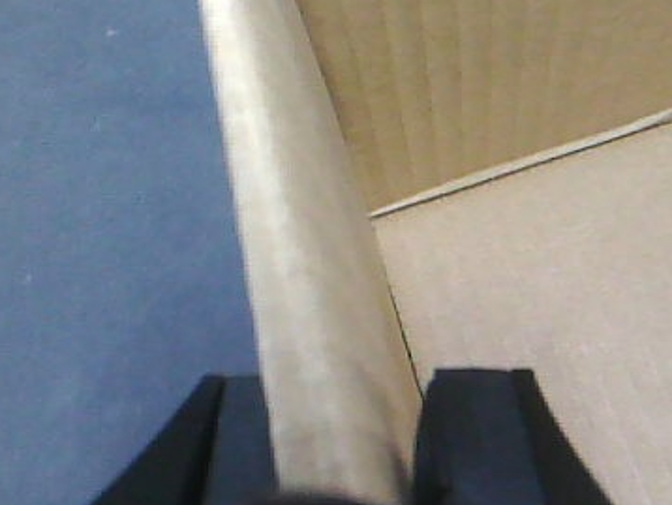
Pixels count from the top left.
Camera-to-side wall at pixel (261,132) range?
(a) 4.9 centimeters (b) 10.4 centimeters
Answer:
b
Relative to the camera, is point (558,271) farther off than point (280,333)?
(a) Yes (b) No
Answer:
a
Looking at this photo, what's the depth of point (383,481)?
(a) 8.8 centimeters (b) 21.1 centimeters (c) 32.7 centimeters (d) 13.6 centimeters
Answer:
a
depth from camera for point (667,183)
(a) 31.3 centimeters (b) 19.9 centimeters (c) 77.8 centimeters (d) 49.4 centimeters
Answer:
a
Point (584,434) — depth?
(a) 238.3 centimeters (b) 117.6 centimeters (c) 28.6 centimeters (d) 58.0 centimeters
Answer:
c
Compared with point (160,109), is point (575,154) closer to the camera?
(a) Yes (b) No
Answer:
a
